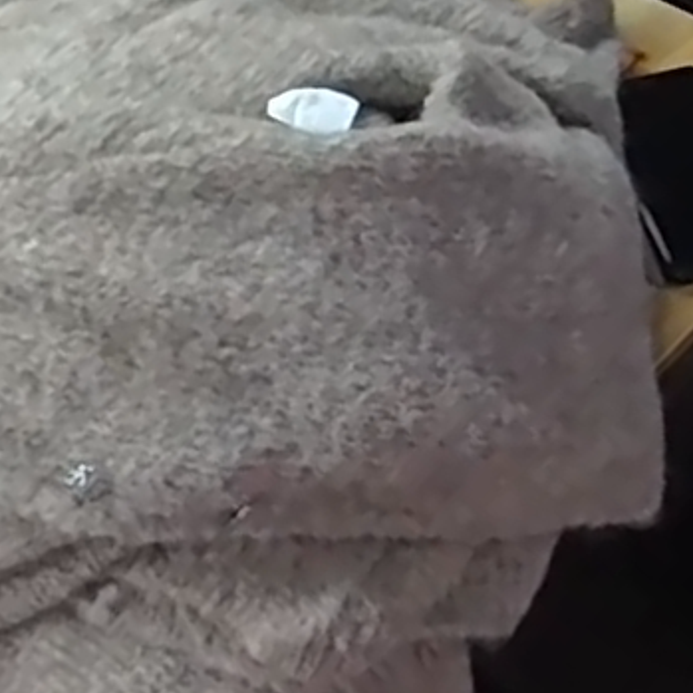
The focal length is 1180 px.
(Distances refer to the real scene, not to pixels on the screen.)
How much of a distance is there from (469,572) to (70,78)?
283 millimetres

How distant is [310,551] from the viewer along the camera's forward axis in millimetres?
497

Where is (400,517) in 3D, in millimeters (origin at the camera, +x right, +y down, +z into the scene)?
(23, 72, 507)

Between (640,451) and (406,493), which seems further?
(640,451)

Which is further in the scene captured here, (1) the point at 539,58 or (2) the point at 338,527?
(1) the point at 539,58

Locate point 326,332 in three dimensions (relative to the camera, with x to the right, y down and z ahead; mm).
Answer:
(-8, -6, 475)

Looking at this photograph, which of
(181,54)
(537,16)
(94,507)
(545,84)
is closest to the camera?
(94,507)

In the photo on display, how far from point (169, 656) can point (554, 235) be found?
0.234 meters

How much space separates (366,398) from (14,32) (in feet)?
0.895

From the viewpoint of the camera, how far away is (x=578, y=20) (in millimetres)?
692

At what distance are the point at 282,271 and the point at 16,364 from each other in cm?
11.0

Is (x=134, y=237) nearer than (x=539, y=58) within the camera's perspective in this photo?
Yes

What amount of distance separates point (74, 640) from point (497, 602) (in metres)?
0.185

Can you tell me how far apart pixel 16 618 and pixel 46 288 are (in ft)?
0.448

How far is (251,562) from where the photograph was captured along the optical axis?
48.8 centimetres

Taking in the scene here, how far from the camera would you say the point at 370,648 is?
19.14 inches

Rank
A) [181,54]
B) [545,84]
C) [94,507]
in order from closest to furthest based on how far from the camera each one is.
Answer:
[94,507]
[181,54]
[545,84]

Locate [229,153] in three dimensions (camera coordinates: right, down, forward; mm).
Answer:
(-47, -78, 471)

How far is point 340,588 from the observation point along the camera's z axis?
1.600 feet

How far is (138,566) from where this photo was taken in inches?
19.14

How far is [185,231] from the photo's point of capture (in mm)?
473

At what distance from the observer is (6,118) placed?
19.00 inches

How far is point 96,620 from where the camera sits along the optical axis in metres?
0.487
